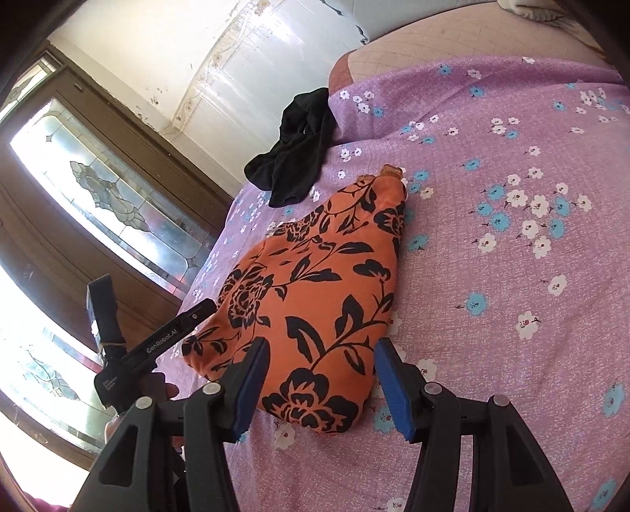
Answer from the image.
Tell me the distance from the viewpoint to the crumpled black garment. (in cm) Reply in plain English.
Answer: It's roughly 51.3 centimetres from the lens.
So how far is the point at (x=270, y=311) from the point at (x=294, y=437) in cm? Reply in plain English.
Answer: Just about 12.2 centimetres.
How far from the point at (x=406, y=448) is the point at (x=489, y=183) in cm? Reply in plain English.
Answer: It's about 26.8 centimetres.
Point to a purple flowered bedsheet, then give the depth in cm.
Answer: (x=512, y=275), 14.9 centimetres
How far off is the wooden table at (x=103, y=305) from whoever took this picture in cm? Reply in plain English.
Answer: I can't tell, because I don't see any wooden table.
